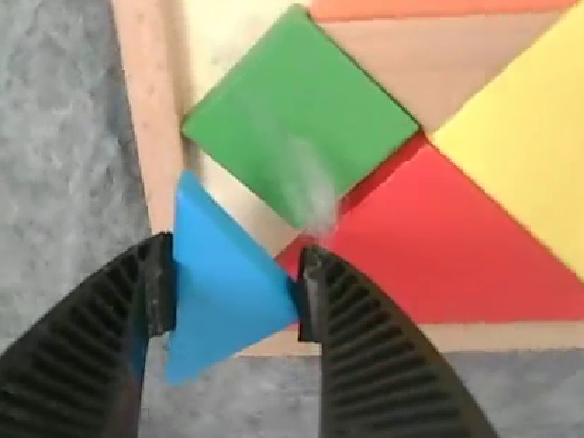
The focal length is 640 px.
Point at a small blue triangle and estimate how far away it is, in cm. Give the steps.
Pixel: (217, 295)
Opposite edges: (177, 277), (291, 279)
Span in pixels = sqrt((291 - 177)**2 + (279 - 277)**2) = 114 px
True span ~ 2.3 cm
Depth = focal length * true span / span in pixels = 640 * 2.3 / 114 = 12.9 cm
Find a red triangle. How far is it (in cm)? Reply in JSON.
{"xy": [449, 252], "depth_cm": 15.2}
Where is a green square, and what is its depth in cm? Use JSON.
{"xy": [297, 119], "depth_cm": 13.6}
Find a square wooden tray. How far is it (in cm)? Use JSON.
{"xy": [127, 7], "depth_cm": 12.8}
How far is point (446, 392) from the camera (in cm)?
8.8
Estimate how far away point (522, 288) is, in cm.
15.6
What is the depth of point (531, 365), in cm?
18.0
